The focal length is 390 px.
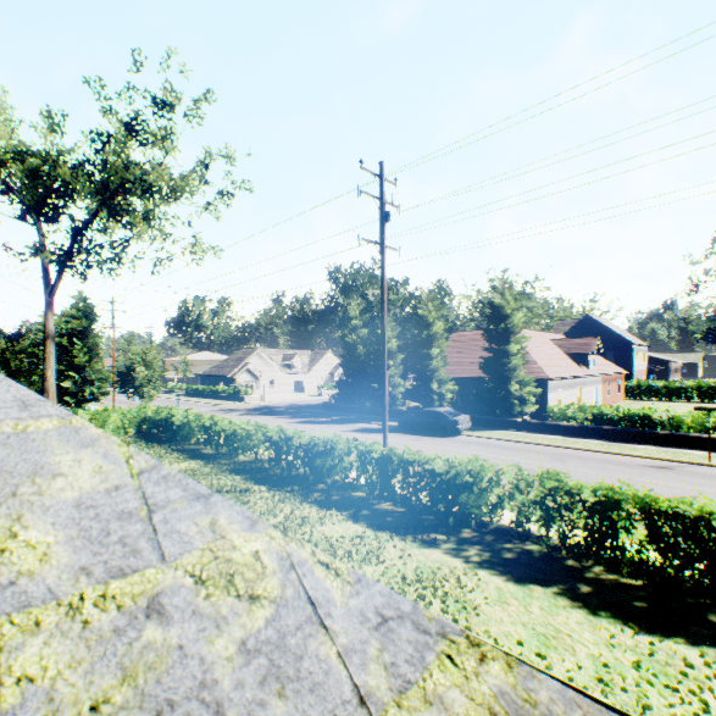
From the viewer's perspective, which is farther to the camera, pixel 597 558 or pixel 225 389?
pixel 225 389

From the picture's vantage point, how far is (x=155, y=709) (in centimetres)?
49

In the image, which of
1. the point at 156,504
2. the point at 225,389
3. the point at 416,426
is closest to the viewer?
the point at 156,504

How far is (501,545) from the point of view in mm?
9452

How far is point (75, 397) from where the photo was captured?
38.0 meters

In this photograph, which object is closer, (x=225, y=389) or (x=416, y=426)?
(x=416, y=426)

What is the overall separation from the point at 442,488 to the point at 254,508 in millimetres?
5893

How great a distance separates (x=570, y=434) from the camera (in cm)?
2344

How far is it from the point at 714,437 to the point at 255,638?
25585mm

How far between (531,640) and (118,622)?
765cm

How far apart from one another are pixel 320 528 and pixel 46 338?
20091 millimetres

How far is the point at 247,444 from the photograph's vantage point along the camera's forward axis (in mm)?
18204

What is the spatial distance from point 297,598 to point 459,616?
7626mm

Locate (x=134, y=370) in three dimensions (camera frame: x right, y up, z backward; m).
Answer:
(-16.79, -1.00, -29.42)

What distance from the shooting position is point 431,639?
73 cm

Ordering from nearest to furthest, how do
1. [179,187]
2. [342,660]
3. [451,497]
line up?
[342,660] → [451,497] → [179,187]

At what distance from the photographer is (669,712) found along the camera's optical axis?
473 centimetres

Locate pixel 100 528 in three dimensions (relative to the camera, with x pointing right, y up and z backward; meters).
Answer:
(-0.42, -0.28, -0.63)

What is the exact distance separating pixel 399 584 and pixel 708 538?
18.5 feet

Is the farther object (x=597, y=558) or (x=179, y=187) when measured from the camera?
(x=179, y=187)

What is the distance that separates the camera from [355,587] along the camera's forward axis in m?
0.75

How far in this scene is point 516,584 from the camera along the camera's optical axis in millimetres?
7743

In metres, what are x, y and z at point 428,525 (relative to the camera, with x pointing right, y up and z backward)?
(1.97, -4.69, -10.76)
